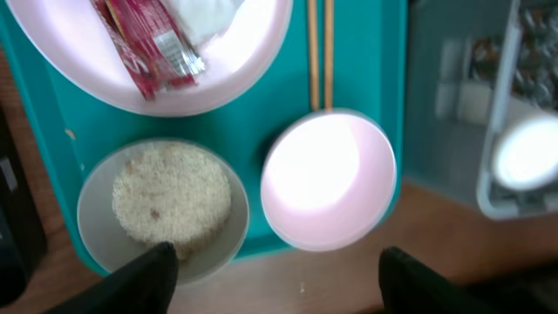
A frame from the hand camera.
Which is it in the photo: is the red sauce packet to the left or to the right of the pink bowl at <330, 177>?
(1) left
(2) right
1
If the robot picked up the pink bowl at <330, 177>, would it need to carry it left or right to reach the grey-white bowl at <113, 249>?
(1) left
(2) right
1
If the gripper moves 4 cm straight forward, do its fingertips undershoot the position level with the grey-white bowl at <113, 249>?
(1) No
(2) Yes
2
